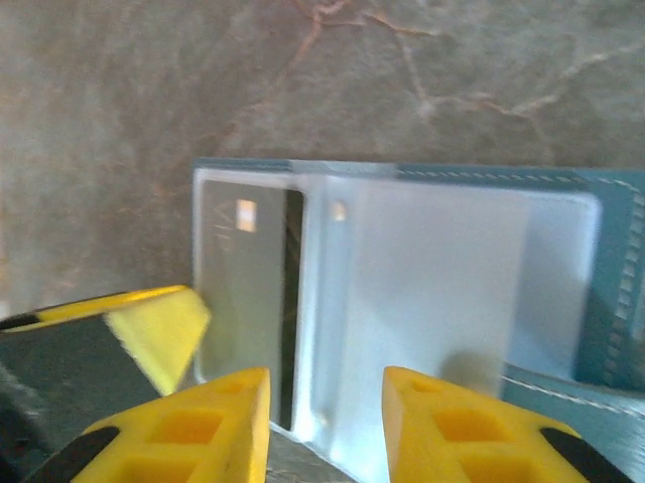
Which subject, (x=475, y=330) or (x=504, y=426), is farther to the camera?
(x=475, y=330)

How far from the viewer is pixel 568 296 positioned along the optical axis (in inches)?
3.31

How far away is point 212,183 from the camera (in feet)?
0.504

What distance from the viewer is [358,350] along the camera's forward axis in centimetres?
12.0

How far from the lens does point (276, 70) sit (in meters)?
0.145

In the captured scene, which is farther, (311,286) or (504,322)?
(311,286)

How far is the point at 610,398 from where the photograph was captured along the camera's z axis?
0.074 metres

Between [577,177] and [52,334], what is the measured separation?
0.487 ft

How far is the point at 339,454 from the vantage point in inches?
5.06

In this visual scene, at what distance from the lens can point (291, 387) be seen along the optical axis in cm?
13.5

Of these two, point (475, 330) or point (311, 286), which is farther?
point (311, 286)

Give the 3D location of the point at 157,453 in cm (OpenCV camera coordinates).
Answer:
(-2.5, 3.2, 5.9)

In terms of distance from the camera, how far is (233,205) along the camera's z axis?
0.478 ft

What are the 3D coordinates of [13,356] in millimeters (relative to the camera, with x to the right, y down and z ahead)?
(-92, 35, 115)

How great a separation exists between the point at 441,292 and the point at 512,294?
1.7 cm

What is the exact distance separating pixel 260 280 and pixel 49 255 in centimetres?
27.4

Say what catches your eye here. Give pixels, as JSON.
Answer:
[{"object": "clear sleeves", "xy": [443, 292]}]

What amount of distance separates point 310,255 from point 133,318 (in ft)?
0.209
